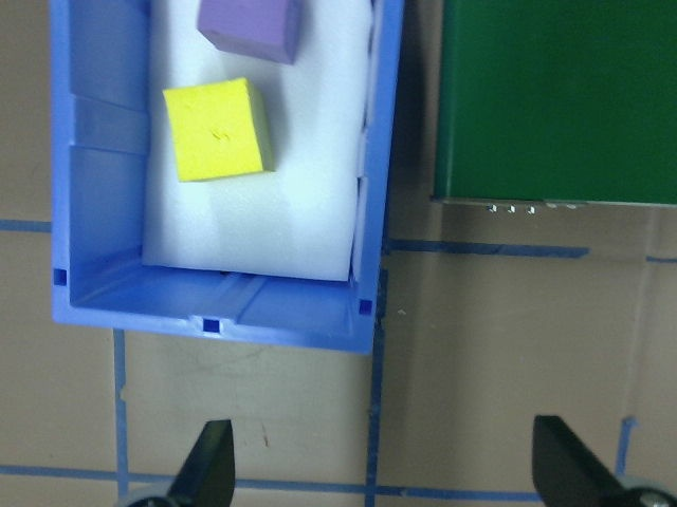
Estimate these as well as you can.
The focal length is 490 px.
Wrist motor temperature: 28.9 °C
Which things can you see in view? A blue plastic bin with a white lining, a yellow block, a purple block, a flat green object, lines of blue tape and two dark gripper fingers.
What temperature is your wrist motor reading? My wrist motor is reading 28.9 °C.
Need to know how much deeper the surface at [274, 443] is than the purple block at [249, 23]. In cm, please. Approx. 13.4 cm.
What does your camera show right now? Your camera looks down past two dark gripper fingers at a blue bin holding two blocks, with a green object beside it on a taped brown surface.
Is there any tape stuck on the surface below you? Yes, there is.
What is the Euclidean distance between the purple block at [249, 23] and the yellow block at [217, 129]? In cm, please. Approx. 7.5 cm.
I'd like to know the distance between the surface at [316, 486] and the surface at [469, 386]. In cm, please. Approx. 17.6 cm.
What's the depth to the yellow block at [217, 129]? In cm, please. Approx. 33.8 cm.
